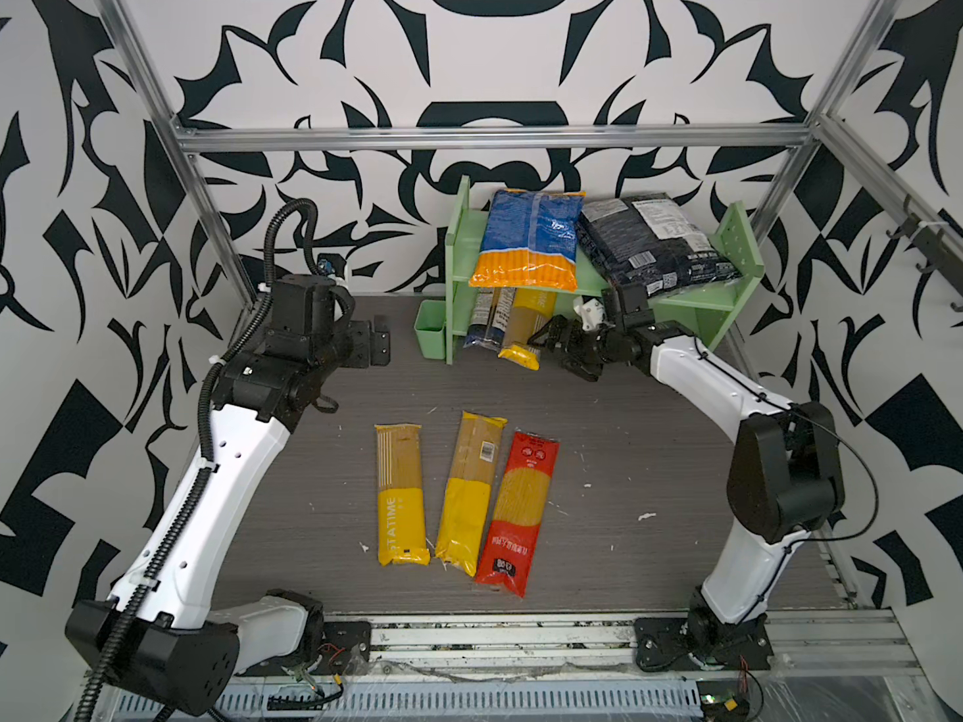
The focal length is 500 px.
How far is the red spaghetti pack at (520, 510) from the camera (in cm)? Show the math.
True span ≈ 8.8 cm
Opposite edges: (495, 504), (544, 517)
Span in pixels = sqrt((544 - 495)^2 + (517 - 504)^2) = 51 px
Depth = focal length * true span / span in pixels = 500 * 8.8 / 51 = 86.3 cm
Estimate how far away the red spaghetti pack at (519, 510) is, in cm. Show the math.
True span ≈ 28.1 cm
Opposite edges: (500, 587), (538, 434)
Span in pixels = sqrt((538 - 500)^2 + (587 - 434)^2) = 158 px
Depth = focal length * true span / span in pixels = 500 * 28.1 / 158 = 88.9 cm
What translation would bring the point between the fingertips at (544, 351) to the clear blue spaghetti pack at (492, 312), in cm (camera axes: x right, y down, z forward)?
-9.4, -7.6, 6.0
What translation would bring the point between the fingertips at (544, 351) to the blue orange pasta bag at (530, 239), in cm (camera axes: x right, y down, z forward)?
-3.6, -19.4, -6.8
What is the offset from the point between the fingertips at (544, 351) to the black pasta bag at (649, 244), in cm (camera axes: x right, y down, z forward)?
16.6, -18.3, -7.7
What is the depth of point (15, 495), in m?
0.613
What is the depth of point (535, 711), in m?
0.706
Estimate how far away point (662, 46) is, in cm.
84.9
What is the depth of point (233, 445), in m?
0.445
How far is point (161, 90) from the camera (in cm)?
88.8
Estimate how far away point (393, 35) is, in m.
0.827
